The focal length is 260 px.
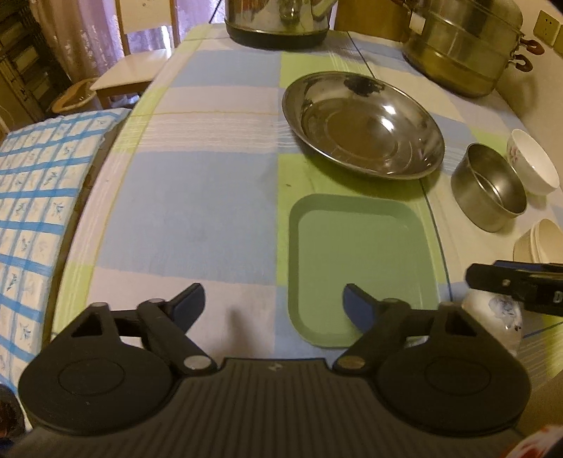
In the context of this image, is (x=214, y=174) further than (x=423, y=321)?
Yes

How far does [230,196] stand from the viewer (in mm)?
253

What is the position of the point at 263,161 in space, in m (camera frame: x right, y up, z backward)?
(-0.012, 0.067, -0.277)

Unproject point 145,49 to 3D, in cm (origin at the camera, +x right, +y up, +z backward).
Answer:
(-80.2, 107.9, -121.4)

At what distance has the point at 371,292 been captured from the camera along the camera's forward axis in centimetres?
21.1

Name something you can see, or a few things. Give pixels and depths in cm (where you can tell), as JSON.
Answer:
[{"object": "wide steel dish", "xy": [362, 123], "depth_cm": 31.5}, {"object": "chair", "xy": [137, 70], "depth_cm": 102.7}, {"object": "green square plate", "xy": [362, 264], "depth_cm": 22.4}, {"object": "stacked steamer pot", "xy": [464, 46], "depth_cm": 30.9}, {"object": "small flowered saucer", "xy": [496, 317]}, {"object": "steel bowl", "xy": [489, 186], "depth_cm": 28.0}]

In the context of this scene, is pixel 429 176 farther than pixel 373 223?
Yes

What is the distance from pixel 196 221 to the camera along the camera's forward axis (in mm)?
238

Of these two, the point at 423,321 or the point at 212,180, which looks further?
the point at 212,180

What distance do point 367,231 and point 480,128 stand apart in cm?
37.1

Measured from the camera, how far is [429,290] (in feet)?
0.69

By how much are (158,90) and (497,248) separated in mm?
527

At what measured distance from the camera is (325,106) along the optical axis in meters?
0.32

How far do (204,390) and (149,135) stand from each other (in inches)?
12.58

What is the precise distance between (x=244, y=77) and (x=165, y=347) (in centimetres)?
40.2

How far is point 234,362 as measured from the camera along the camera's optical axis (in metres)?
0.06

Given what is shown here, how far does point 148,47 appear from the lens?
120.9 centimetres

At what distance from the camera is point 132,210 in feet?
0.79
